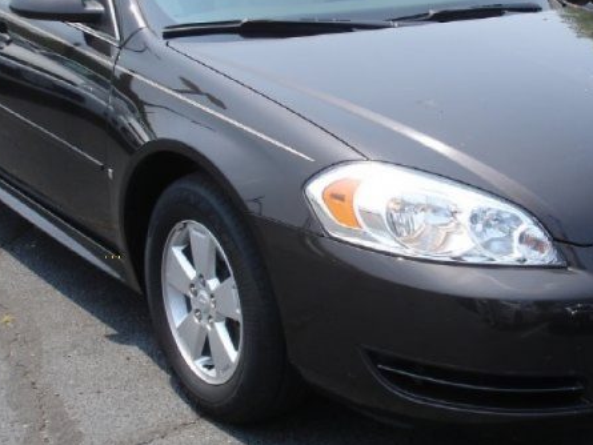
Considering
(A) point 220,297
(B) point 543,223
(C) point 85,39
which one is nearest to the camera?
(B) point 543,223

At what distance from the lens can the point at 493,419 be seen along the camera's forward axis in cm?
308

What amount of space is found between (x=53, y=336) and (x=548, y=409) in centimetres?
209

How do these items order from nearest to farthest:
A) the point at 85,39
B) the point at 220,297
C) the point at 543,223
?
1. the point at 543,223
2. the point at 220,297
3. the point at 85,39

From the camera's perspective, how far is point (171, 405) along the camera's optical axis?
392 cm

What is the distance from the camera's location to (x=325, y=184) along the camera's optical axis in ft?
10.5

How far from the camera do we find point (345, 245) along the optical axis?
10.2ft

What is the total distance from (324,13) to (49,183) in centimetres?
123

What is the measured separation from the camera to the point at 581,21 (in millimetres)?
4410

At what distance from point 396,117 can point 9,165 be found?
2161 millimetres

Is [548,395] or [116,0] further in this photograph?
[116,0]

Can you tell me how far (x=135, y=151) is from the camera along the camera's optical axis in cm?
387

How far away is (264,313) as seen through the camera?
11.1ft

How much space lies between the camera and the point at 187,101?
3.69m

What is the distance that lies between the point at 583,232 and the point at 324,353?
745mm

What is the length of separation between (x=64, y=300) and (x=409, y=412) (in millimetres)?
2099

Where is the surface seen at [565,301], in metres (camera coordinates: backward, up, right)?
(-2.95, -0.19, 0.66)

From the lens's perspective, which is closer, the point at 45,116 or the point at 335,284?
the point at 335,284

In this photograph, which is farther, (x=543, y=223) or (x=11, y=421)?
(x=11, y=421)

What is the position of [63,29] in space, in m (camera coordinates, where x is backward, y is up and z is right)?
(-4.40, 0.69, -0.83)

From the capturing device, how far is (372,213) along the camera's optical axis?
3.11m

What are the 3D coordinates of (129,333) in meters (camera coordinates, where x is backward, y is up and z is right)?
(-4.50, -0.40, -0.60)

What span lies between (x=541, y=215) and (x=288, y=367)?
0.85 m
